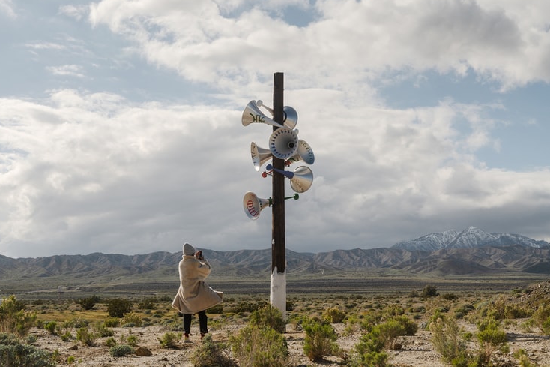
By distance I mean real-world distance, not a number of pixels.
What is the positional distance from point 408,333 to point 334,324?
4701 millimetres

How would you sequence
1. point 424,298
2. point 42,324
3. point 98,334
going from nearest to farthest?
point 98,334
point 42,324
point 424,298

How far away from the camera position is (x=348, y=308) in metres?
33.8

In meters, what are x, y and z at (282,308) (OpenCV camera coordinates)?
(0.20, 3.50, 14.54)

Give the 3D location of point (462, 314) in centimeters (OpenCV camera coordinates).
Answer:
(843, 586, 2316)

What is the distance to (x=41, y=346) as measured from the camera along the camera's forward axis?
13.1 meters

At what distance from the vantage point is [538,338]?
41.1 ft

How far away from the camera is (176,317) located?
2501 centimetres

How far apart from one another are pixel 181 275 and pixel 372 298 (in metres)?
39.4

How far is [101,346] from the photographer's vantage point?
13325 mm

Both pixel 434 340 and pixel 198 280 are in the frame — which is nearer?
pixel 434 340

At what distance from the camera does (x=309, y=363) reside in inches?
387

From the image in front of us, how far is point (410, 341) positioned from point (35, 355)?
8.96 metres

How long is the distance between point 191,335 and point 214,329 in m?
2.47

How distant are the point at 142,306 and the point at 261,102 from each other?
81.2ft

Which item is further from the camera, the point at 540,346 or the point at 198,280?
the point at 198,280

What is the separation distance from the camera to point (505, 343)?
361 inches

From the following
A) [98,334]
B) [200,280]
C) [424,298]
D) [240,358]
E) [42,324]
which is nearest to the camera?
[240,358]

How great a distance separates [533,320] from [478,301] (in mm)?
17143

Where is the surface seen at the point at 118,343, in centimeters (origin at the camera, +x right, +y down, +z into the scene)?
(-423, 433, 1400)

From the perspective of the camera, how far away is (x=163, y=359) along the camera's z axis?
1065 cm

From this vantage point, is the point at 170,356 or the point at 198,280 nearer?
the point at 170,356

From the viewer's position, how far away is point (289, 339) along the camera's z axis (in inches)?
527
